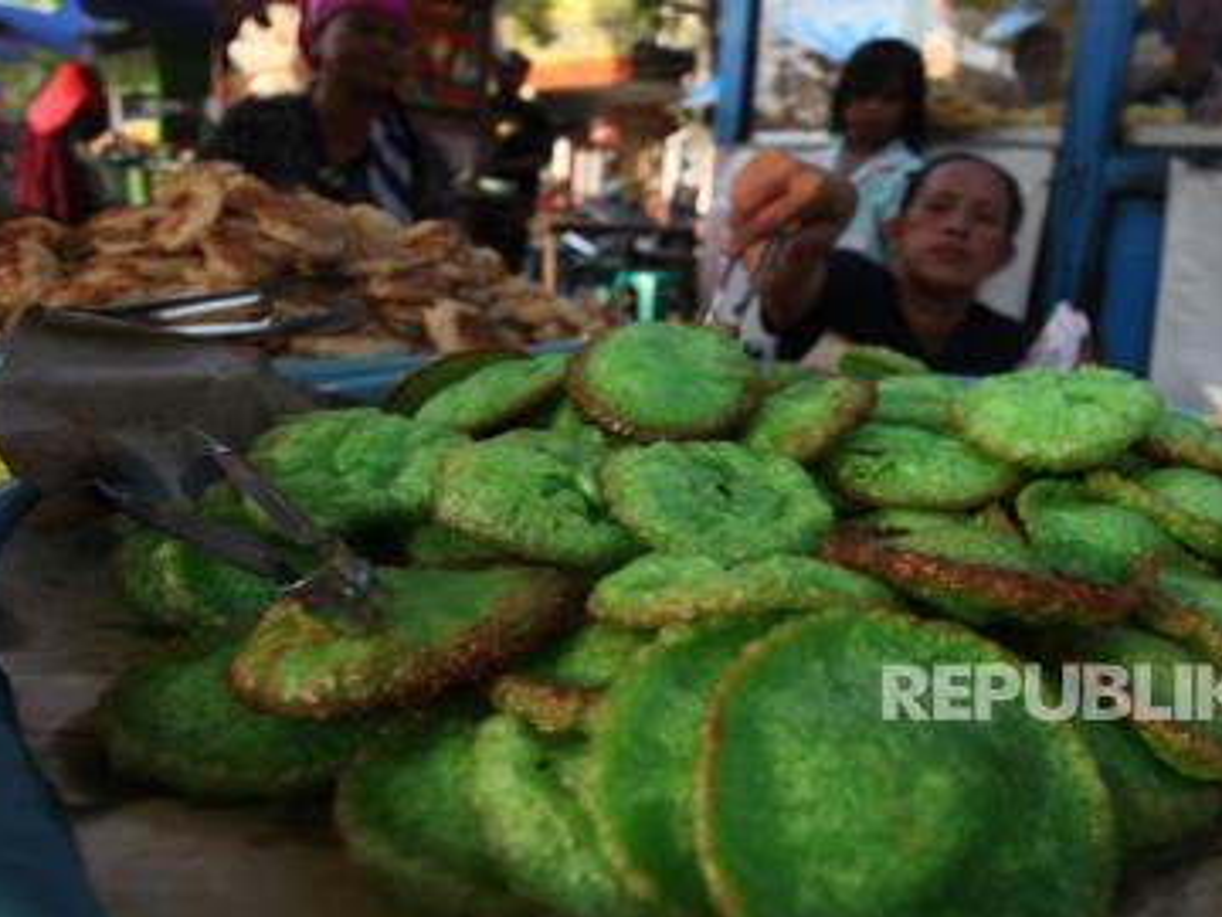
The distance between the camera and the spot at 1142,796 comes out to 85.1 cm.
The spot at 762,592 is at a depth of 85.6 cm.
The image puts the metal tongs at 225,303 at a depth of 122.0 cm.
